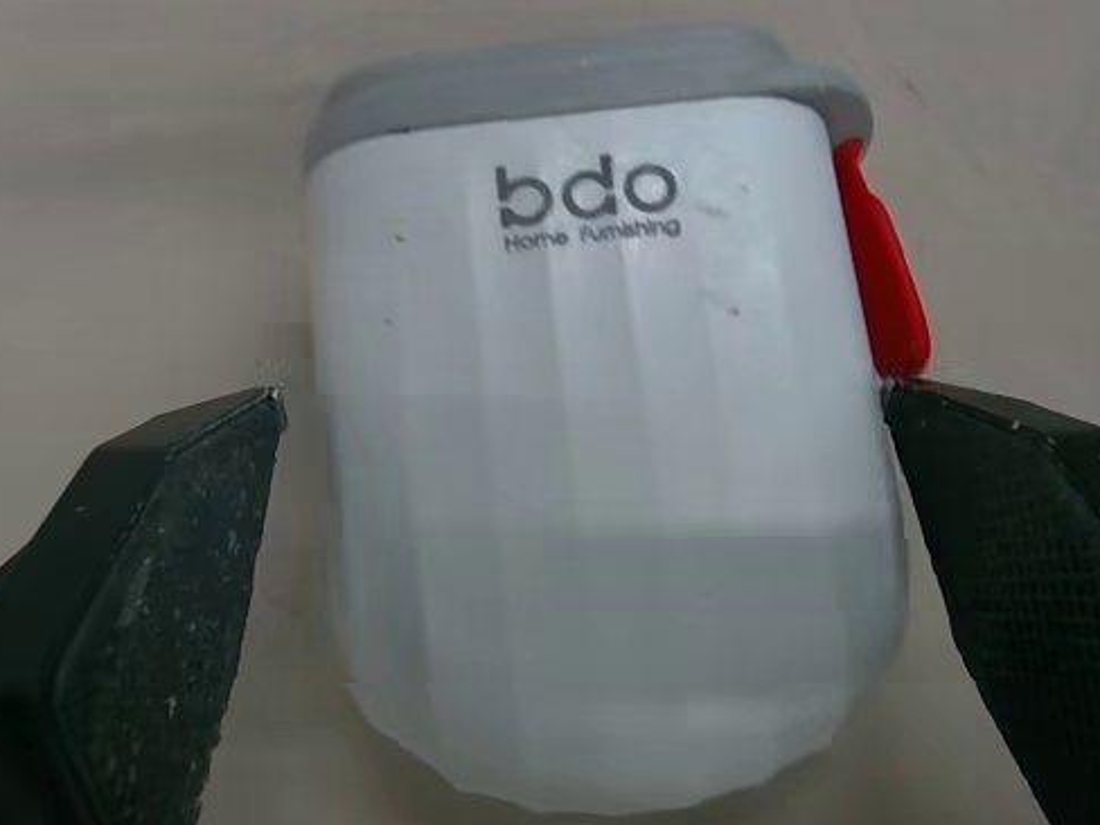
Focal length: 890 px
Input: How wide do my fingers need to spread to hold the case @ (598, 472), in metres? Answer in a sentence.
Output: To fit around the case @ (598, 472), the fingers should spread 0.058 m.
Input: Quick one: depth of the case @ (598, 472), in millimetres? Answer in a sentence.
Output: From where the picture was taken, the case @ (598, 472) is about 85 mm away.
